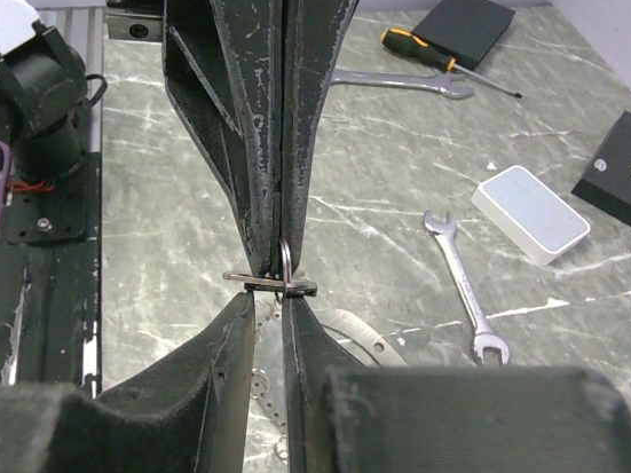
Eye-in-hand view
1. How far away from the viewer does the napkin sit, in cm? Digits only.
no napkin in this image
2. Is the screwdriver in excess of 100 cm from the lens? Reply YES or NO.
NO
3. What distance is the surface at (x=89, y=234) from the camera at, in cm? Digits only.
46.3
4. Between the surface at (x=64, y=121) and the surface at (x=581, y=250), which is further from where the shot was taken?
surface at (x=581, y=250)
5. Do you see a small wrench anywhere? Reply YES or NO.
YES
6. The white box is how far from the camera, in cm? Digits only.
52.3
